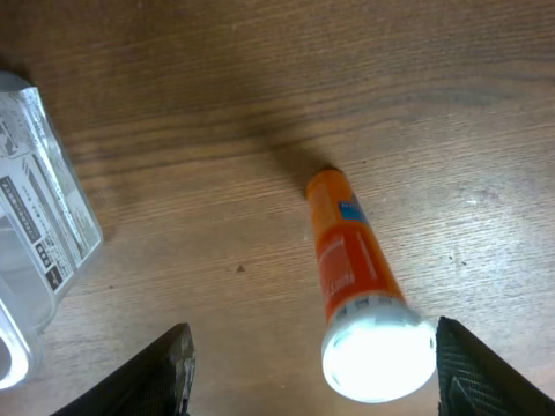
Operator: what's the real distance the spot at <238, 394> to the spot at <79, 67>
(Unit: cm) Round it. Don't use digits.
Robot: twenty-five centimetres
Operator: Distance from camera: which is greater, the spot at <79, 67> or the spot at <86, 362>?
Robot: the spot at <86, 362>
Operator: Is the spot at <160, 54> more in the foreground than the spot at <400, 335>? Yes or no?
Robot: no
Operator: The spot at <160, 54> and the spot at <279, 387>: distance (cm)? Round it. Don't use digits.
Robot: twenty-five centimetres
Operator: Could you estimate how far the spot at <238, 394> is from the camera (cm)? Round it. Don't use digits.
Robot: thirty centimetres
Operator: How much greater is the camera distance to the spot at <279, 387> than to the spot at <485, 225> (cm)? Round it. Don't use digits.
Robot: six centimetres
